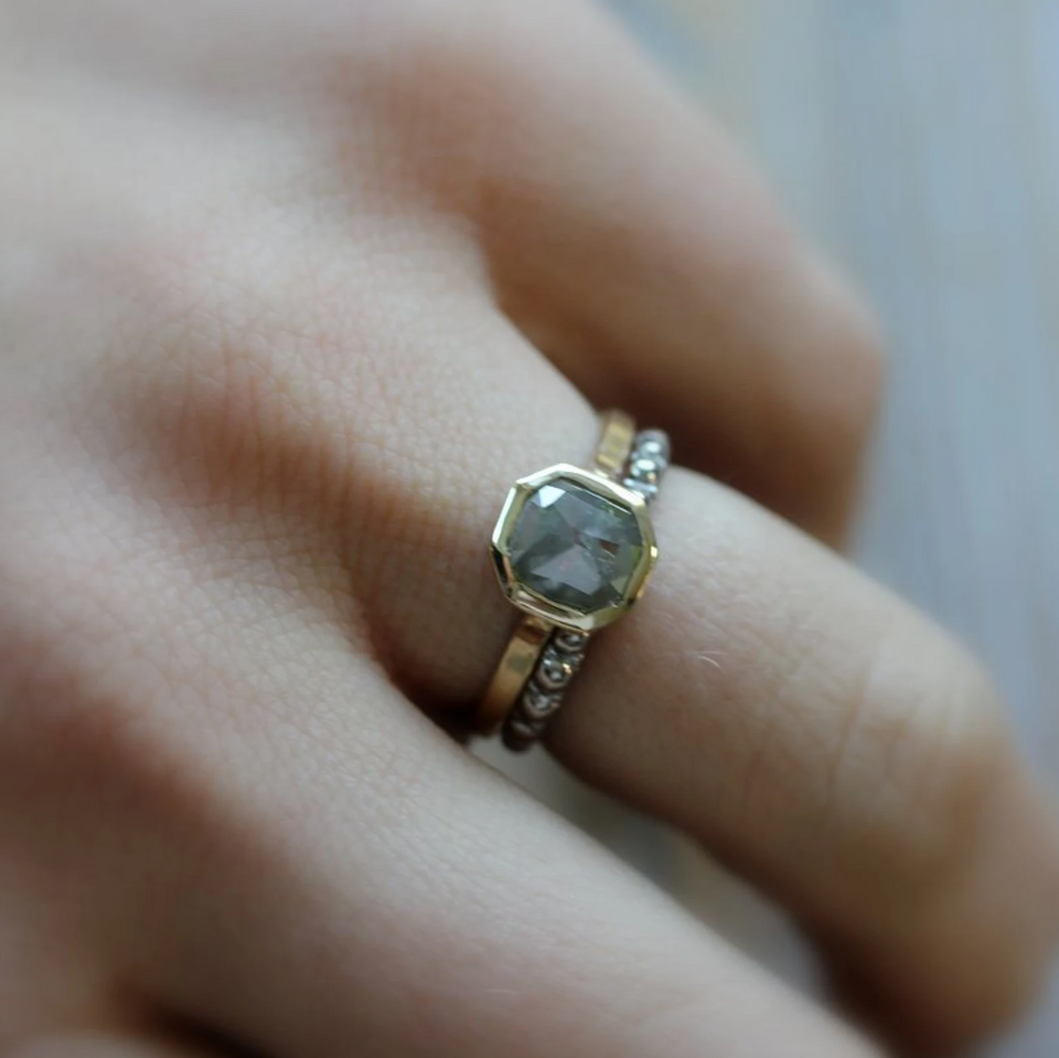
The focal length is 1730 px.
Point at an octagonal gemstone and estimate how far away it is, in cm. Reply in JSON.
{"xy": [575, 546], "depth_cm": 9.3}
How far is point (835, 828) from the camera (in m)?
0.098
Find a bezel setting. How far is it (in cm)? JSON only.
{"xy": [541, 601], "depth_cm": 9.3}
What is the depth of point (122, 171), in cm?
9.7
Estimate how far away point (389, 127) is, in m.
0.101
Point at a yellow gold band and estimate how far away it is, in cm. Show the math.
Position in the image: (532, 624)
Edge pixels: (484, 732), (627, 417)
Span in the image = √((627 − 484)² + (732 − 417)²) = 346 px
True span ≈ 1.9 cm
Distance from the camera = focal length × true span ÷ span in the image = 1730 × 1.9 ÷ 346 = 9.5 cm
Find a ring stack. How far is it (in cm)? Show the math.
Position in the image: (570, 570)
Edge pixels: (506, 744), (630, 420)
Span in the image = √((630 − 506)² + (744 − 420)²) = 347 px
True span ≈ 1.9 cm
Distance from the camera = focal length × true span ÷ span in the image = 1730 × 1.9 ÷ 347 = 9.5 cm
